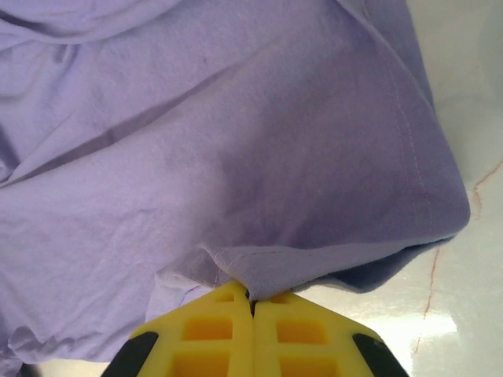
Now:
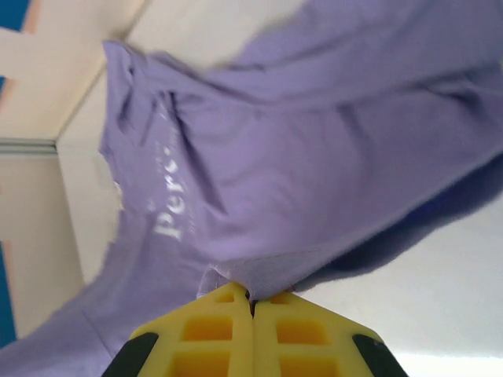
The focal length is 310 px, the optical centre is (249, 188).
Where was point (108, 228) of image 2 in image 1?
out of view
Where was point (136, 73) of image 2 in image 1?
out of view
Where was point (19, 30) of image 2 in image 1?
out of view
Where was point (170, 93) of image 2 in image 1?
out of view
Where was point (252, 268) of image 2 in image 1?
on the gripper
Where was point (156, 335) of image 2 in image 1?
on the gripper
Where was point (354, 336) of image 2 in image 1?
on the gripper
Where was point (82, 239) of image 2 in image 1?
out of view
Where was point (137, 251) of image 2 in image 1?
out of view
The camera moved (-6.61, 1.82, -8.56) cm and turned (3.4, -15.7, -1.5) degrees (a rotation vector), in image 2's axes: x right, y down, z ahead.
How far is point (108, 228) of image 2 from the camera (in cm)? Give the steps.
Same point in image 1: out of view, so can't triangulate
Depth ≈ 62.1 cm
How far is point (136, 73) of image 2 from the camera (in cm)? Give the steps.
Same point in image 1: out of view, so can't triangulate
Depth ≈ 50.5 cm
